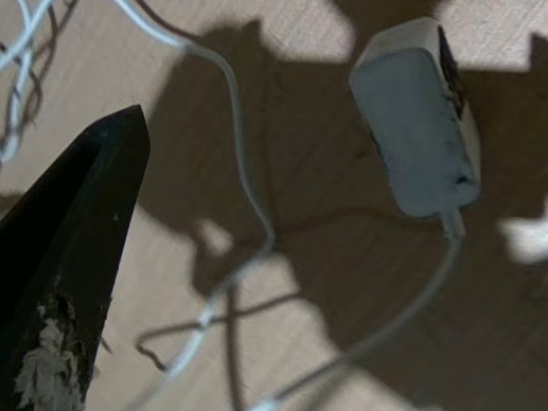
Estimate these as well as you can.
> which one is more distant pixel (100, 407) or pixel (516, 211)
pixel (100, 407)
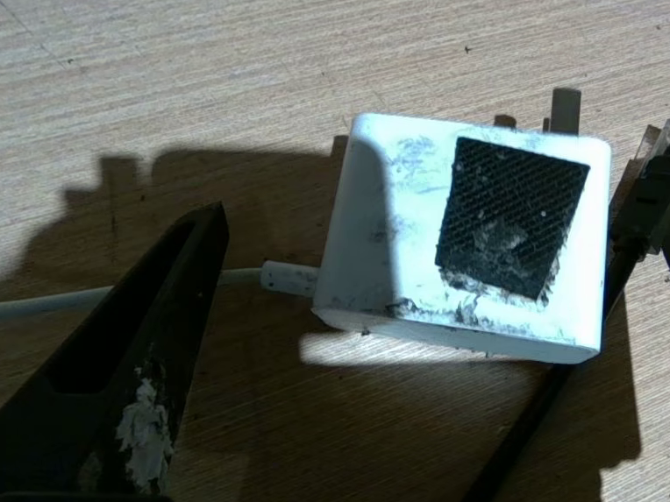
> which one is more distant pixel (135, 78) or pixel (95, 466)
pixel (135, 78)
